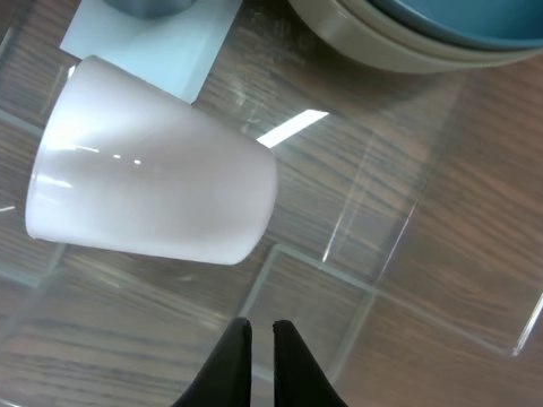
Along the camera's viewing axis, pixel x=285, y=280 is 21.8 cm out.
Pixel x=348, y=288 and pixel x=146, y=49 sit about 17.7 cm from each other.
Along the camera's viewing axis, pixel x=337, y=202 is 22.0 cm out.
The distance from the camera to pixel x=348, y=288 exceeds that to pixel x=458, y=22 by 4.9 cm.
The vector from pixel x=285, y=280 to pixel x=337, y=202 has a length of 5.6 cm.
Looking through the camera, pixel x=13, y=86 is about 18.3 cm away.
